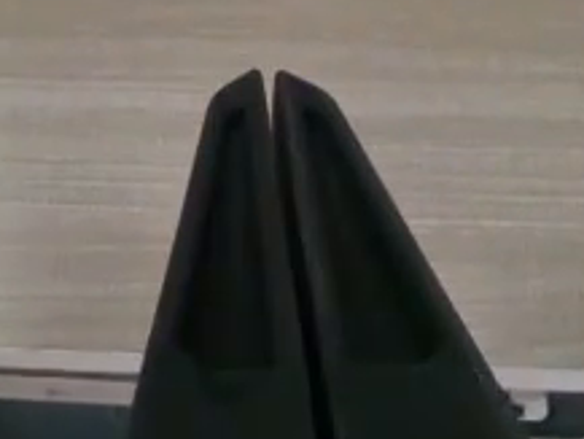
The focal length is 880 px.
Depth ordering question: the spot at (60,359) in front of the spot at (542,109) relative to the camera? Answer: Yes.
distance from camera to the spot at (518,195) in centimeters? Answer: 41.4 centimeters.
Estimate how far from the lens the spot at (98,187) is. I need it in centimeters. Answer: 39.1 centimeters.
Along the viewing direction, how far away is the spot at (343,4) in centimeters? Answer: 44.4 centimeters.
Measure how far the spot at (60,359) and the spot at (44,36) are from each other. I need it in centimeters. Answer: 15.9 centimeters.
